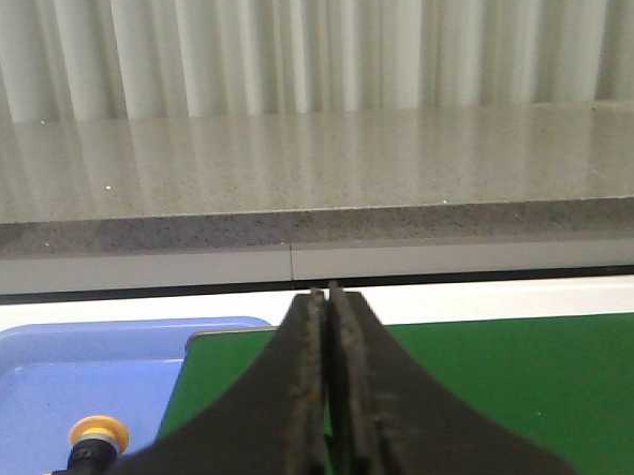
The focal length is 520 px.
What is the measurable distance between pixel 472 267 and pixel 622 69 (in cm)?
71.4

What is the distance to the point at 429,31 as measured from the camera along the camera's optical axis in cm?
101.1

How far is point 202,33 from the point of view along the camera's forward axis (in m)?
1.027

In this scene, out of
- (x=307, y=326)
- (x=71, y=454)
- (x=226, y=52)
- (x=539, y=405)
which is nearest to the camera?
(x=307, y=326)

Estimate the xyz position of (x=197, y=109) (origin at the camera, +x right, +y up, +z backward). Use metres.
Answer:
(-0.249, 0.267, -1.094)

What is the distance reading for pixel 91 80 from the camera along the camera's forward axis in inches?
41.99

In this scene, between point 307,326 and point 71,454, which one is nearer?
point 307,326

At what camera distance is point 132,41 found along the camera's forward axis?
3.370 feet

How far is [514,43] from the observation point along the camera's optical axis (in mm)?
1011

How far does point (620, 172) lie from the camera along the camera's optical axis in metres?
0.628

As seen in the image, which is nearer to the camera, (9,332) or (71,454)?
(71,454)

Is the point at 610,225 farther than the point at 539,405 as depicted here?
Yes

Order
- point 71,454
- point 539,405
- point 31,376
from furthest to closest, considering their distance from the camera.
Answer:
1. point 31,376
2. point 71,454
3. point 539,405

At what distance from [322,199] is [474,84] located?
60.9cm

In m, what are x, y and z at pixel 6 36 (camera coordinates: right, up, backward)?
(-0.601, 0.389, -1.016)

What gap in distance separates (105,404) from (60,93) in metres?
0.874

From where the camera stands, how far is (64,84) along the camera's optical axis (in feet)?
3.580

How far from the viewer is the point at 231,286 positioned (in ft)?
2.003

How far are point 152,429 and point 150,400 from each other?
0.035m

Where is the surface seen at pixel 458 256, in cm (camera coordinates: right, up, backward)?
(16.0, -2.2, -59.6)

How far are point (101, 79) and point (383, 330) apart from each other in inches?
44.55

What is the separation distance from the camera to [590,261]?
60.0 cm

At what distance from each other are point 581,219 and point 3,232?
61.8 centimetres
